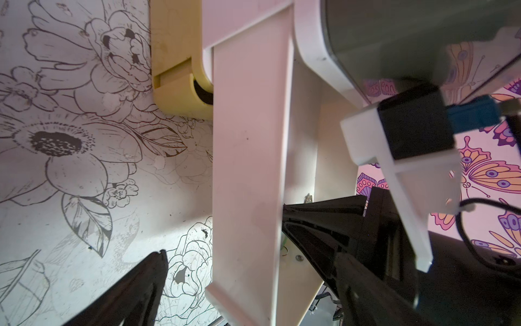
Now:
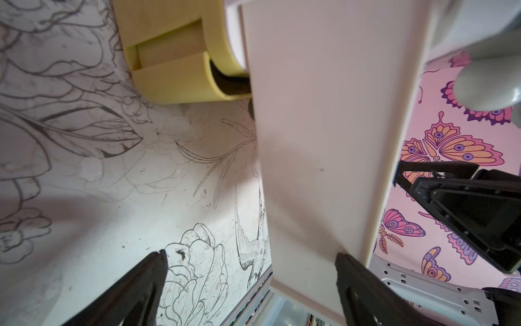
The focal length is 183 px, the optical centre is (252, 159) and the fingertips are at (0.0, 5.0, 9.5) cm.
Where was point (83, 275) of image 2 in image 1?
[148, 226]
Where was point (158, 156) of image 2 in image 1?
[195, 159]
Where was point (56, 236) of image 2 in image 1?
[139, 197]
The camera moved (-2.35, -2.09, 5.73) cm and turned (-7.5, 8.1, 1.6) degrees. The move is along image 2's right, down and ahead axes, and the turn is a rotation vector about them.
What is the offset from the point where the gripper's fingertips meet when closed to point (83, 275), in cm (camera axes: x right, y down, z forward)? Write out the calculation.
Match in image 1: (148, 226)
Lens distortion: small
With the camera's turn undone = (148, 226) rotated by (7.5, -8.1, -1.6) degrees = (118, 208)
Parallax in y = 208 − 275 = -67 px
Pixels from centre = 208 − 159 = 49 px
Depth = (focal length × move down − pixels from centre × move ahead) / parallax = (183 × (-2.09) − 49 × 5.73) / (-67) = (-382.47 − 280.77) / (-67) = -663.24 / (-67) = 9.9 cm
Right of the camera ≈ -9.2 cm
Down from the camera ≈ 5.9 cm
Offset = (right, down, depth) − fingertips = (-9.2, 5.9, 9.9) − (0.0, 5.0, 9.5) = (-9.2, 0.9, 0.4) cm
Between the fingers? no
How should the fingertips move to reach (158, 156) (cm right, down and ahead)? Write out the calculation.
Match in image 1: (195, 159)
Lens distortion: small
With the camera's turn undone = (195, 159) rotated by (7.5, -8.1, -1.6) degrees = (164, 136)
Parallax in y = 136 − 156 = -20 px
Pixels from centre = 136 − 159 = -23 px
Depth = (focal length × move down − pixels from centre × move ahead) / parallax = (183 × (-2.09) − (-23) × 5.73) / (-20) = (-382.47 − (-131.79)) / (-20) = -250.68 / (-20) = 12.5 cm
Right of the camera = (x − centre x) × depth / focal length = (158 − 252) × 12.5 / 183 = -6.4 cm
Down from the camera = (y − centre y) × depth / focal length = (156 − 159) × 12.5 / 183 = -0.2 cm
Offset = (right, down, depth) − fingertips = (-6.4, -0.2, 12.5) − (0.0, 5.0, 9.5) = (-6.4, -5.2, 3.0) cm
Between the fingers? no
